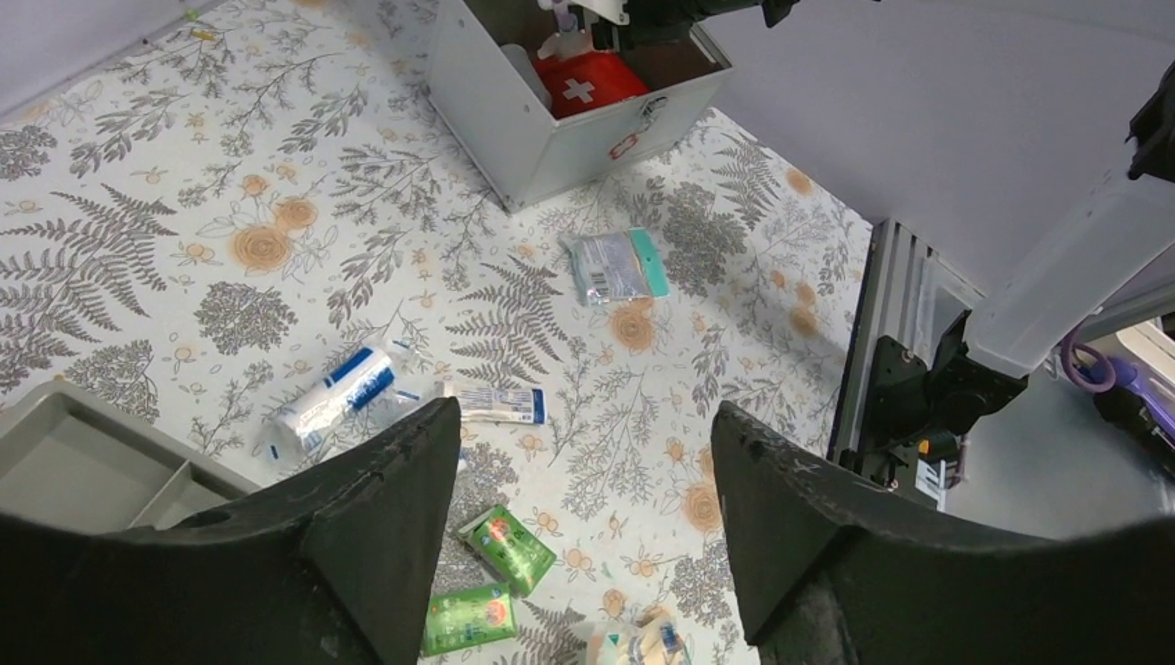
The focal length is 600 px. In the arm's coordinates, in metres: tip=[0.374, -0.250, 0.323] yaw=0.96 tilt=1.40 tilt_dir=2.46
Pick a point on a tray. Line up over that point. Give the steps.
Tray: pixel (100, 477)
Where the gripper would land: (410, 576)
Gap right in the picture ≈ -0.187 m
Gap up in the picture ≈ 0.042 m
Picture right, in the arm's axes = (cos(yaw), sin(yaw)) = (cos(0.96), sin(0.96)) = (0.574, 0.819)
Picture up, in the arm's axes = (-sin(yaw), cos(yaw)) = (-0.819, 0.574)
Move = gap right · picture right + gap up · picture up = -0.187 · (0.574, 0.819) + 0.042 · (-0.819, 0.574) = (-0.142, -0.129) m
Target = tip + move = (0.374, -0.250) + (-0.142, -0.129) = (0.232, -0.379) m
Distance to move = √((-0.142)² + (-0.129)²) = 0.192 m
Already lined up (within 0.02 m)? 0.192 ≥ 0.02, so no
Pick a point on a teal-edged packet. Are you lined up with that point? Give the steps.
Teal-edged packet: pixel (618, 269)
Where the gripper would land: (410, 576)
Gap right in the picture ≈ 0.154 m
Gap up in the picture ≈ 0.288 m
Picture right, in the arm's axes = (cos(yaw), sin(yaw)) = (cos(0.96), sin(0.96)) = (0.574, 0.819)
Picture up, in the arm's axes = (-sin(yaw), cos(yaw)) = (-0.819, 0.574)
Move = gap right · picture right + gap up · picture up = 0.154 · (0.574, 0.819) + 0.288 · (-0.819, 0.574) = (-0.147, 0.291) m
Target = tip + move = (0.374, -0.250) + (-0.147, 0.291) = (0.227, 0.041) m
Distance to move = √((-0.147)² + 0.291²) = 0.326 m
Lined up (within 0.02 m)? 0.326 ≥ 0.02, so no
